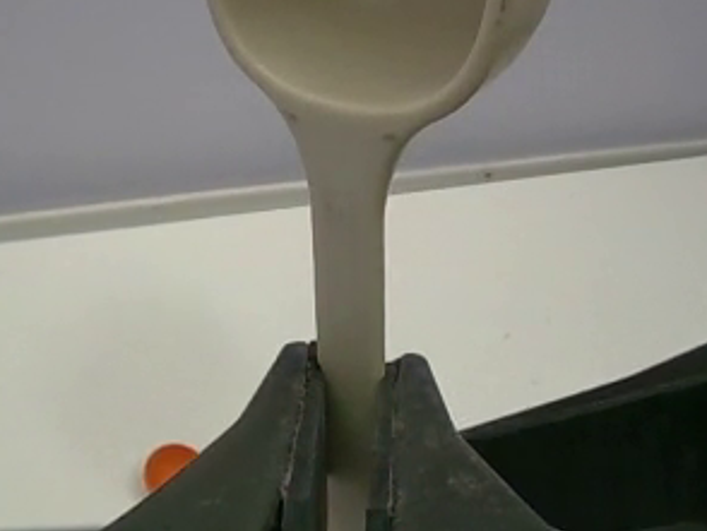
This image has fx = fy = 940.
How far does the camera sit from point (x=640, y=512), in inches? ~7.4 inches.
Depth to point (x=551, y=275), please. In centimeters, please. ~81.1 centimeters.
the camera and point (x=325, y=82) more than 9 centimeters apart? Yes.
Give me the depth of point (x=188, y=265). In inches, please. ~29.9 inches.
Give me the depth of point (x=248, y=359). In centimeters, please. ~69.0 centimeters.
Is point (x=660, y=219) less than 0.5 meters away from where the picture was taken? No.
